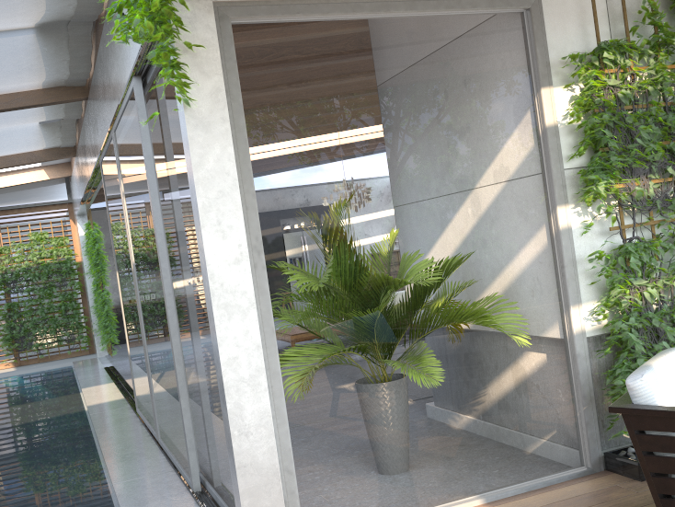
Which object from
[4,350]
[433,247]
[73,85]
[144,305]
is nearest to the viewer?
[433,247]

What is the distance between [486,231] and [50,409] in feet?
25.0

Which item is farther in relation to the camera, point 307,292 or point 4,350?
point 4,350

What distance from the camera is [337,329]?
4041 millimetres

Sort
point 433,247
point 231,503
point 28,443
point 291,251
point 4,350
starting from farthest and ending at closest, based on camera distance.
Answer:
point 4,350 → point 28,443 → point 231,503 → point 433,247 → point 291,251

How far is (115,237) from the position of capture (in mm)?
8301

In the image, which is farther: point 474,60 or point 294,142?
point 474,60

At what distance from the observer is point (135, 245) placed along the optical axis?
21.7 feet

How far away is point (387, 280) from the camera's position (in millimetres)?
4142

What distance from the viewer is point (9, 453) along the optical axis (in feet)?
25.7

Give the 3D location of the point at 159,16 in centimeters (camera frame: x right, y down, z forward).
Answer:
(-75, -101, 349)

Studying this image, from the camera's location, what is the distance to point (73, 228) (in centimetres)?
1651

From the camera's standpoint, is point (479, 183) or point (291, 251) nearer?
point (291, 251)

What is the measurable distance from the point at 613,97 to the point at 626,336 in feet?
4.27

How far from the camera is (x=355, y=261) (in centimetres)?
408

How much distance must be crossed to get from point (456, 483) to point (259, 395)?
1186 millimetres

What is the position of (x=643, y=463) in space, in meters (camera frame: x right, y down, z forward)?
(1.21, 0.83, 3.21)

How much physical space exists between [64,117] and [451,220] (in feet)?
24.3

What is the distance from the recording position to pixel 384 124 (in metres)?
4.17

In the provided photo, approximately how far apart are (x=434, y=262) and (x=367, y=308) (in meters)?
0.44

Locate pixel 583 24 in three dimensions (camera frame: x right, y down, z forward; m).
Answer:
(1.38, -1.28, 4.57)

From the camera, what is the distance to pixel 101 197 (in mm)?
17560

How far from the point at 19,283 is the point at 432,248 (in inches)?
533
